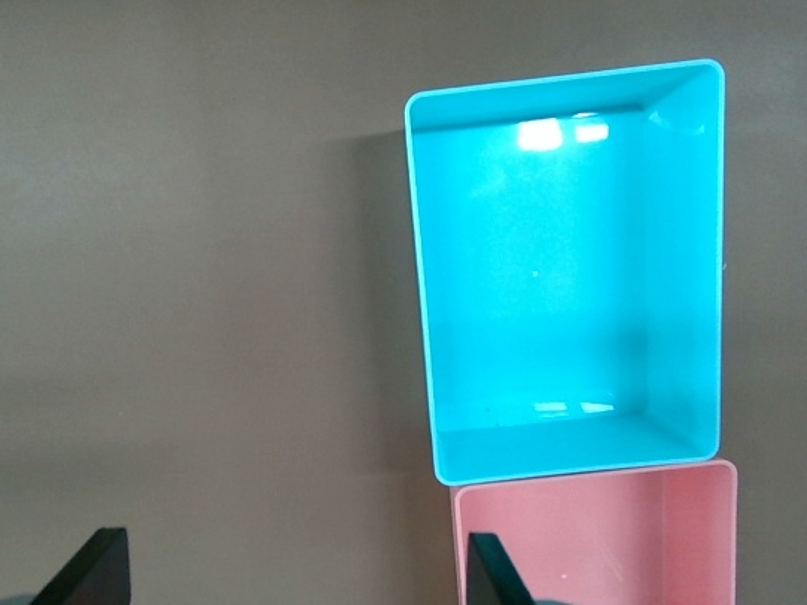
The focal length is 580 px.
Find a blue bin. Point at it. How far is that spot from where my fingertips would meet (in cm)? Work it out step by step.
Where the fingertips would meet: at (303, 544), depth: about 16.4 cm
Blue bin: at (568, 191), depth: about 54.5 cm
Ahead = object depth - fingertip depth = 54.5 - 16.4 = 38.1 cm
Right of the fingertips: about 22.6 cm
Down from the fingertips: about -19.6 cm
Total distance = sqrt(ahead^2 + right^2 + down^2) = sqrt(38.1^2 + 22.6^2 + (-19.6)^2) = 48.4 cm
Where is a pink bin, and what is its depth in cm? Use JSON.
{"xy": [633, 544], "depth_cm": 60.9}
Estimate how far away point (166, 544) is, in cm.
61.6
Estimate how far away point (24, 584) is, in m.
0.627
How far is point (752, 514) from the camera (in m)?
0.600
